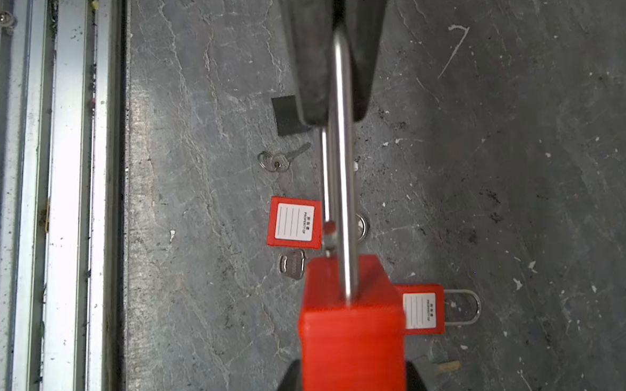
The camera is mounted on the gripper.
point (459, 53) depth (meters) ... 0.358
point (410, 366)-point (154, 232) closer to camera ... point (410, 366)
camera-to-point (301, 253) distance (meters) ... 0.322
